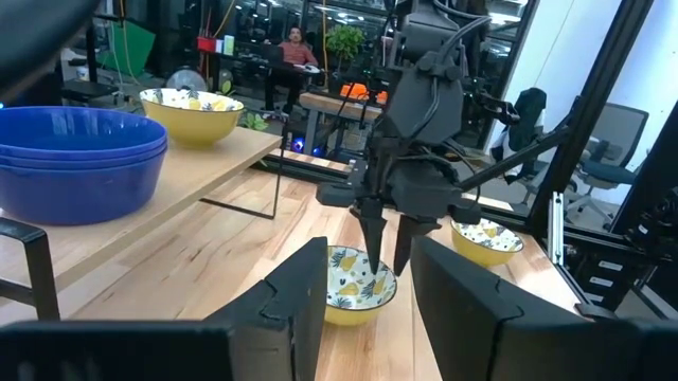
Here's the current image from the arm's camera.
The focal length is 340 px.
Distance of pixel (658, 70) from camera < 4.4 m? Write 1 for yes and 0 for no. 1
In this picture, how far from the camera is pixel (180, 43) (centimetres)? 462.5 cm
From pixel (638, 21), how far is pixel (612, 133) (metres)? 3.121 m
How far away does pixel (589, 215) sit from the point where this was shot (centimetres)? 320.9 cm
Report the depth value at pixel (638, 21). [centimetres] 60.0 cm
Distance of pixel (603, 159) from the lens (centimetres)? 311.6 cm
